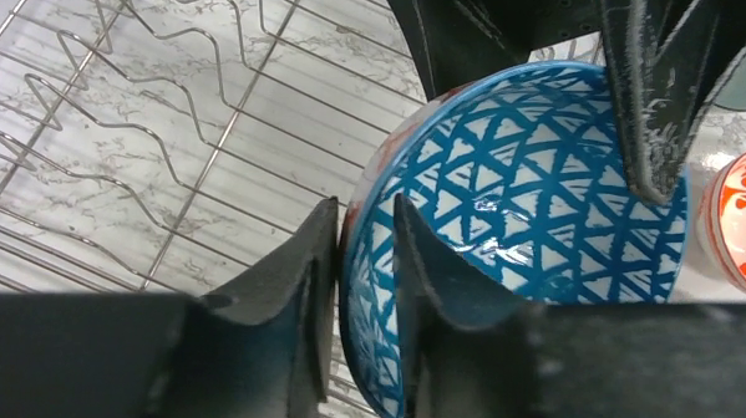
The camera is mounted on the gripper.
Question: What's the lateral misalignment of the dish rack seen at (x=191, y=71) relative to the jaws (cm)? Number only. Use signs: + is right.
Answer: -13.2

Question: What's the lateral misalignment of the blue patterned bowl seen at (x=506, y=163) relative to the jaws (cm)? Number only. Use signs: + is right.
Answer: 5.1

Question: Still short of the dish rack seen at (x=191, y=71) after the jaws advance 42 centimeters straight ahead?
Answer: no

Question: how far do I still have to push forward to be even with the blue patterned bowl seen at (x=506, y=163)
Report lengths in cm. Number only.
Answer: 2.7

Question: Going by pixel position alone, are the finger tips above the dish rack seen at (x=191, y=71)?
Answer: no

